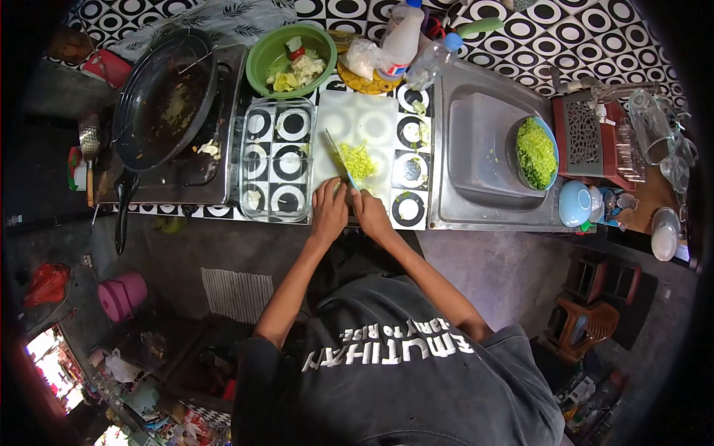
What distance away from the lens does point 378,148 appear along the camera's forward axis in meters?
0.542

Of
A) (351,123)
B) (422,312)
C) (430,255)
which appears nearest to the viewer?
(422,312)

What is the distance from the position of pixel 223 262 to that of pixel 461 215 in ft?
4.643

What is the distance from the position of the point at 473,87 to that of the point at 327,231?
0.589 metres

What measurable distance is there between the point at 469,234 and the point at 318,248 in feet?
4.304

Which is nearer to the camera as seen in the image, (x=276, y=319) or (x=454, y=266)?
(x=276, y=319)

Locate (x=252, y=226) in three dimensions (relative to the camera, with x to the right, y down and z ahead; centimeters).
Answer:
(-63.5, 6.6, 131.7)

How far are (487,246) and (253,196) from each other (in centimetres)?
158.8

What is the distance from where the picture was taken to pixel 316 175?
0.549 meters

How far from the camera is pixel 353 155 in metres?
0.535

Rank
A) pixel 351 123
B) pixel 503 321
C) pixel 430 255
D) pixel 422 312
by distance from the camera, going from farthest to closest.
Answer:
pixel 503 321
pixel 430 255
pixel 351 123
pixel 422 312

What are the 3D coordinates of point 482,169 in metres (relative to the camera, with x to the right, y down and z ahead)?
(0.340, -0.126, 0.538)

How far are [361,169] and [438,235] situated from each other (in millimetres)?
1072

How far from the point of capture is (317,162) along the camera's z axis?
1.781ft

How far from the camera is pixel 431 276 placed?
1.310ft

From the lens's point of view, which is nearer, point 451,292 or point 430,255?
point 451,292

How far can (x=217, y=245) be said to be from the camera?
1290mm

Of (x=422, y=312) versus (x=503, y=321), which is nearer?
(x=422, y=312)

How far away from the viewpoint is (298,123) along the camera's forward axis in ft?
1.713

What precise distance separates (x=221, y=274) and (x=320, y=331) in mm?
1363

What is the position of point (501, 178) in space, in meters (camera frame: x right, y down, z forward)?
(0.416, -0.106, 0.553)

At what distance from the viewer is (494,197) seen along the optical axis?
26.28 inches

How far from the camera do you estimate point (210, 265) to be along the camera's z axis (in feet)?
4.305
